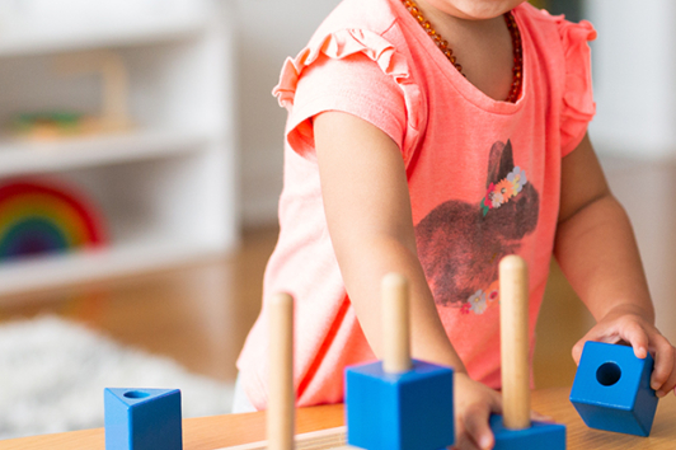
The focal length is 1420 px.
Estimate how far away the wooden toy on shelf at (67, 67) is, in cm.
272.7
